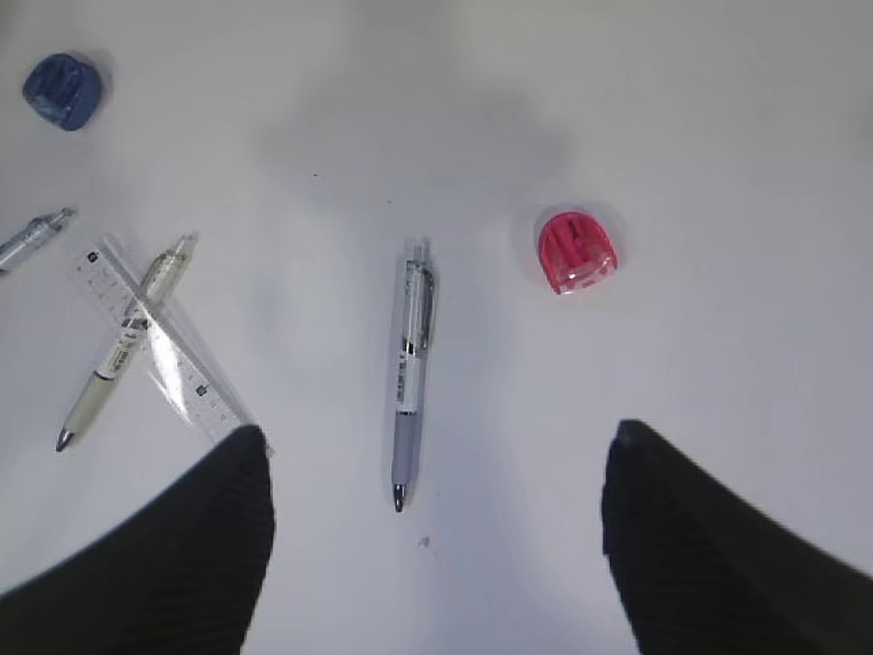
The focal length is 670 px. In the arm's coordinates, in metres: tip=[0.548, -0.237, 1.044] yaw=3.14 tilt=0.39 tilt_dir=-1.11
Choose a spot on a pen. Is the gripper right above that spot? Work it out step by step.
Pen: pixel (165, 272)
Where the gripper would land: (507, 310)
Gap right in the image: about -0.200 m
Gap up in the image: about 0.021 m
Image right, in the arm's axes = (cos(yaw), sin(yaw)) = (cos(3.14), sin(3.14)) = (-1.000, 0.002)
Image up, in the arm's axes = (-sin(yaw), cos(yaw)) = (-0.002, -1.000)
Move = gap right * image right + gap up * image up = -0.200 * (-1.000, 0.002) + 0.021 * (-0.002, -1.000) = (0.200, -0.021) m
Goal = tip + move = (0.548, -0.237) + (0.200, -0.021) = (0.748, -0.258) m
Distance to move = sqrt(0.200^2 + (-0.021)^2) = 0.201 m
Lined up (within 0.02 m)? 0.201 >= 0.02, so no
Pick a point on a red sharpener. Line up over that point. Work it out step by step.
Red sharpener: pixel (577, 253)
Where the gripper would land: (507, 310)
Gap right in the image: about 0.037 m
Gap up in the image: about 0.031 m
Image right, in the arm's axes = (cos(yaw), sin(yaw)) = (cos(3.14), sin(3.14)) = (-1.000, 0.002)
Image up, in the arm's axes = (-sin(yaw), cos(yaw)) = (-0.002, -1.000)
Move = gap right * image right + gap up * image up = 0.037 * (-1.000, 0.002) + 0.031 * (-0.002, -1.000) = (-0.037, -0.031) m
Goal = tip + move = (0.548, -0.237) + (-0.037, -0.031) = (0.511, -0.268) m
Distance to move = sqrt((-0.037)^2 + (-0.031)^2) = 0.048 m
Lined up before the move (within 0.02 m)? 0.048 >= 0.02, so no
